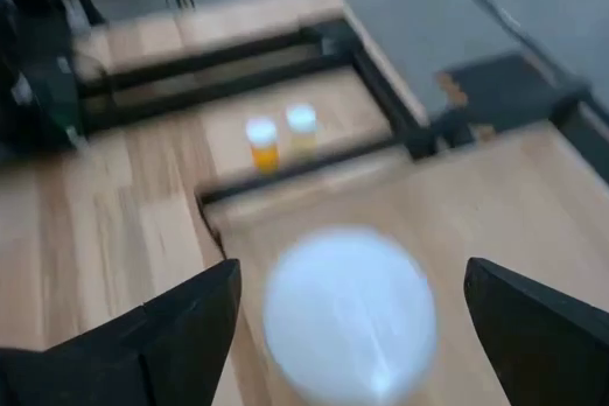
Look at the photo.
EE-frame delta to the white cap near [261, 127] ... left: 0.060 m / up: 0.007 m / forward: 0.237 m
